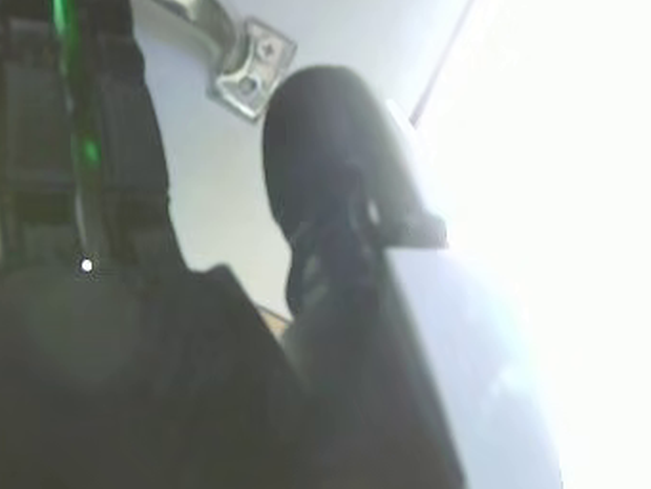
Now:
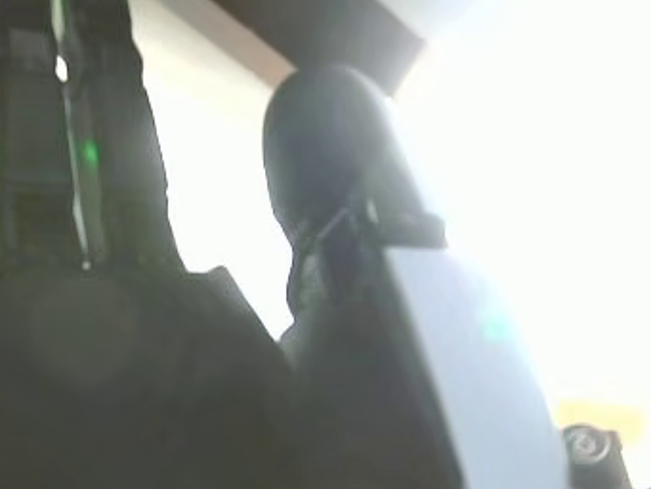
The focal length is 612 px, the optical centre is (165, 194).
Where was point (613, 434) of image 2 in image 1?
out of view
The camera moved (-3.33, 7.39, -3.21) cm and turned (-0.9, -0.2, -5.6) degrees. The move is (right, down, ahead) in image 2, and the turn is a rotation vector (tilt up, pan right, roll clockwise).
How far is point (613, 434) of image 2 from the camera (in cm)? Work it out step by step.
In image 1: out of view, so can't triangulate
Depth by eye ~ 27.8 cm
